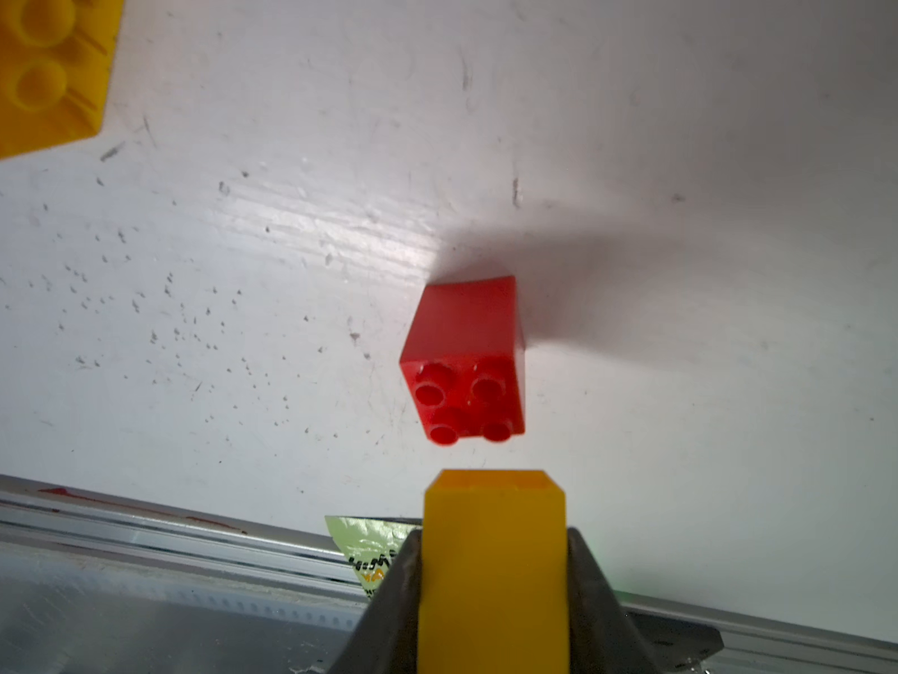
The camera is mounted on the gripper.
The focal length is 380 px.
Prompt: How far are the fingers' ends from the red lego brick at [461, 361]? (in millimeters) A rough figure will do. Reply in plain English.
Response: Straight-line range from the fingertips to the red lego brick at [461, 361]: 45 mm.

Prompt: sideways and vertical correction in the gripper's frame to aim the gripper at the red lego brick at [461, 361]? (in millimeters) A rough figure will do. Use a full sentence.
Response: The alignment correction needed for the red lego brick at [461, 361] in the gripper's own frame is 10 mm left and 36 mm up.

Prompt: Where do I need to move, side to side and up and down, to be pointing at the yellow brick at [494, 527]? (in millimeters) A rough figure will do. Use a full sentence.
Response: To face the yellow brick at [494, 527] head-on, the hand should translate 0 mm left and 17 mm up.

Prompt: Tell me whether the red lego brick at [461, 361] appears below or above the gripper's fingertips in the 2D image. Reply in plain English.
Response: In the 2D image, the red lego brick at [461, 361] is above the gripper's fingertips.

